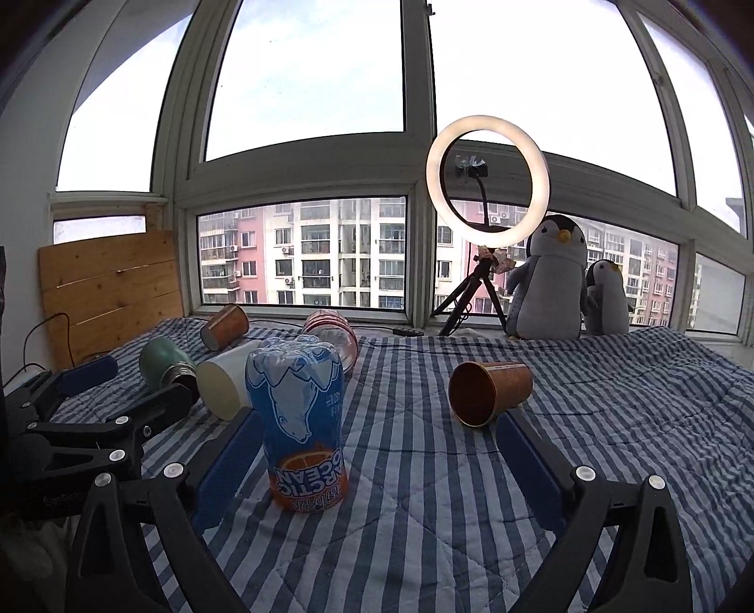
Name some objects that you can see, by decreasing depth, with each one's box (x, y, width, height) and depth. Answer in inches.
black tripod: [432, 256, 74, 80], 22.8 in
penguin plush toy: [506, 215, 81, 125], 21.7 in
penguin plush toy: [585, 259, 45, 76], 21.4 in
brown cup: [200, 304, 49, 47], 20.5 in
clear plastic bottle: [302, 309, 57, 64], 15.7 in
ring light: [426, 115, 123, 133], 14.7 in
brown cup: [448, 362, 85, 65], 13.2 in
white cup: [196, 340, 65, 80], 11.3 in

